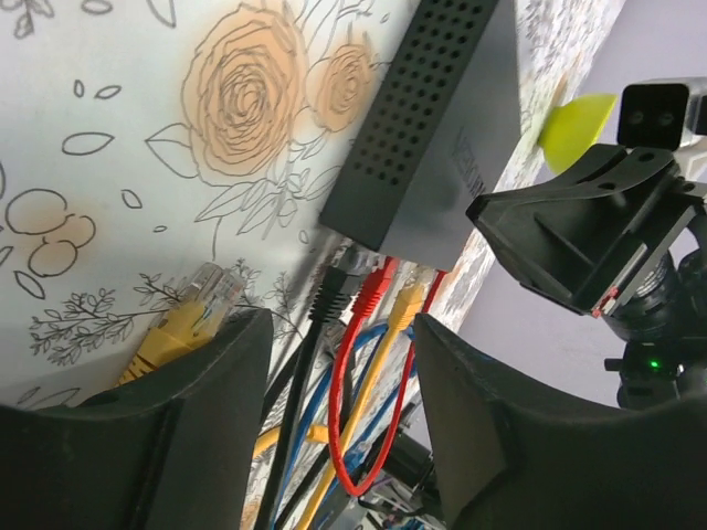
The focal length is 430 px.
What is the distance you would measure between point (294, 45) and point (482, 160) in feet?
0.438

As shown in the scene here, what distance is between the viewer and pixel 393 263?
0.654ft

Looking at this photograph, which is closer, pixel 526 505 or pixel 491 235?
pixel 526 505

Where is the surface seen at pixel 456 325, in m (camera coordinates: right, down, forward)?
(0.192, 0.096, 0.742)

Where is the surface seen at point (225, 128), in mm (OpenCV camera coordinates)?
(-27, -32, 99)

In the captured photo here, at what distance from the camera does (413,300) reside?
24.5 centimetres

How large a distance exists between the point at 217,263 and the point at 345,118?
0.062m

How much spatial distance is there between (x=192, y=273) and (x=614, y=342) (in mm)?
807

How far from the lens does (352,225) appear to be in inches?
5.86

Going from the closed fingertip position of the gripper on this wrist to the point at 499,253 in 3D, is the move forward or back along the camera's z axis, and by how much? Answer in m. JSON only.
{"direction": "forward", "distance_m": 0.093}

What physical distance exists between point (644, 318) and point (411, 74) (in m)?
0.250

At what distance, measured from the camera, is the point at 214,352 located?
101 millimetres

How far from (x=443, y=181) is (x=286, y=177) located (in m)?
0.074

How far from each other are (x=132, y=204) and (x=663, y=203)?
0.895ft

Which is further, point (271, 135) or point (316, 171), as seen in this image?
point (316, 171)

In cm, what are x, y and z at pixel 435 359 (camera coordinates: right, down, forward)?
(2.2, 2.2, 10.6)

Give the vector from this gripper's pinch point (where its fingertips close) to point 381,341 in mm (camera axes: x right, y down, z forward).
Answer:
(24, 26, 115)

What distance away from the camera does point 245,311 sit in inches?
5.64

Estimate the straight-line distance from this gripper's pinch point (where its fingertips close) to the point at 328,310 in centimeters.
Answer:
1.3

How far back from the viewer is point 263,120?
108mm

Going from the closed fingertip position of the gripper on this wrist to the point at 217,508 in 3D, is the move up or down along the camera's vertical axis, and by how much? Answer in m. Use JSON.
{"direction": "down", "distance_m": 0.030}

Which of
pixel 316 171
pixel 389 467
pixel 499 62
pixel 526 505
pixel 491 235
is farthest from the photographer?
pixel 389 467

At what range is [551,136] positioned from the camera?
1.715 feet

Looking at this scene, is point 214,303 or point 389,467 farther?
point 389,467

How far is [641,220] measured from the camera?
0.241 m

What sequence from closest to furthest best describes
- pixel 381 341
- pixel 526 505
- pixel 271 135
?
pixel 526 505, pixel 271 135, pixel 381 341

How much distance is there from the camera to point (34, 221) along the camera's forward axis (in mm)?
73
